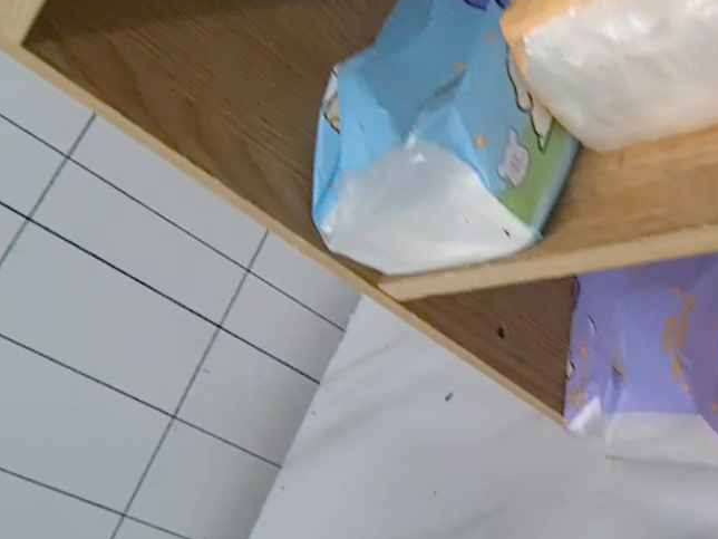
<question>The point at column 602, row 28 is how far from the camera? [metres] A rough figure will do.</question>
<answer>0.19</answer>
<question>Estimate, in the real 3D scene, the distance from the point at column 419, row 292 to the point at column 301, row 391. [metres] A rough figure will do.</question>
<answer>0.49</answer>
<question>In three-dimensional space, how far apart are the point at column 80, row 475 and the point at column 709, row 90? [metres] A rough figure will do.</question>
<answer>0.62</answer>
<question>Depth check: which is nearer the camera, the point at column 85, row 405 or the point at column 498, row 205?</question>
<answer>point at column 498, row 205</answer>
